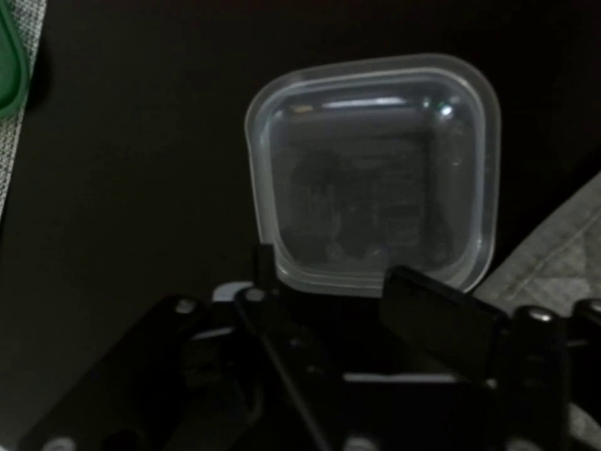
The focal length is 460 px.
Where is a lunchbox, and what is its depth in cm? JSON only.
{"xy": [372, 175], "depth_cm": 18.1}
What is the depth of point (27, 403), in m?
0.317
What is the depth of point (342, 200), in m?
0.189
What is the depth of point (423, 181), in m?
0.176
